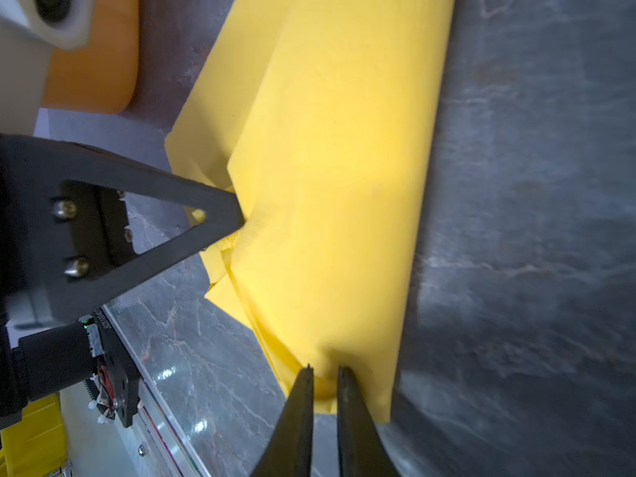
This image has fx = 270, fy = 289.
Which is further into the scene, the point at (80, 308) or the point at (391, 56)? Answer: point at (80, 308)
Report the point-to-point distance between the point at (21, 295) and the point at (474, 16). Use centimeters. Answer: 16.8
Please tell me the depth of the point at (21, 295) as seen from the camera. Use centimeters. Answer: 10.1
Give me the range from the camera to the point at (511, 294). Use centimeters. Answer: 6.9
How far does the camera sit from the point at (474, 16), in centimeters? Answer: 6.5
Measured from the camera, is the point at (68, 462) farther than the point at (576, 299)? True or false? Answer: True.
